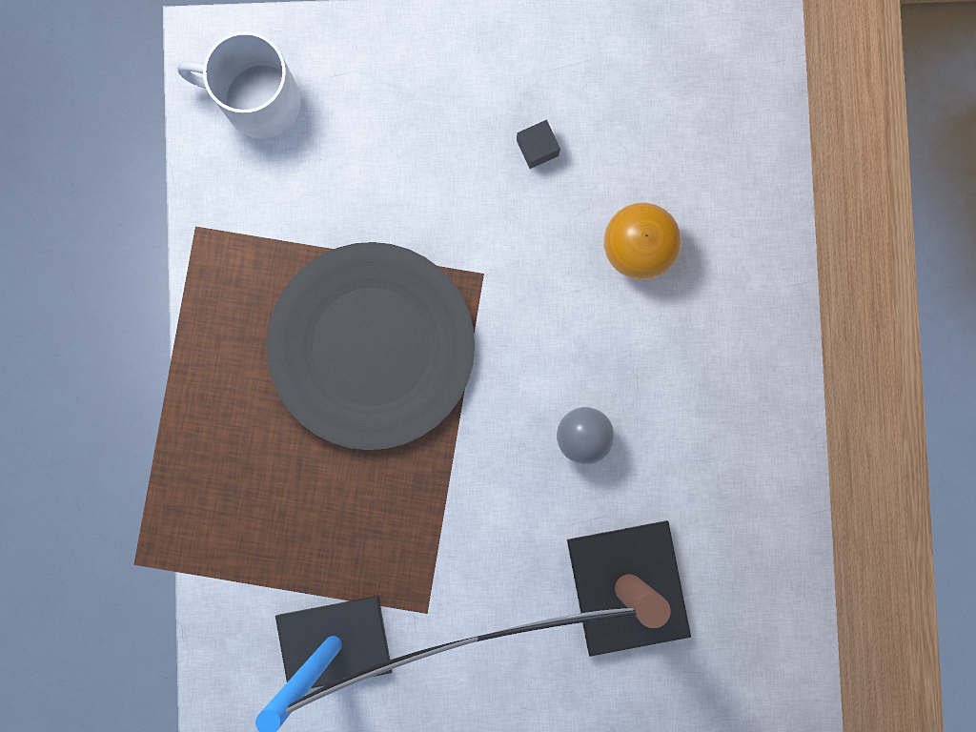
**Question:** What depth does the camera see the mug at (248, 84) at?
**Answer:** The camera depth at the mug at (248, 84) is 1.42m.

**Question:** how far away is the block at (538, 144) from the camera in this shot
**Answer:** Judging by eye, the block at (538, 144) is 1.39m from the camera.

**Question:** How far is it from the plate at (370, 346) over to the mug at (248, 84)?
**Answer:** The Euclidean distance from the plate at (370, 346) to the mug at (248, 84) measures 0.31m.

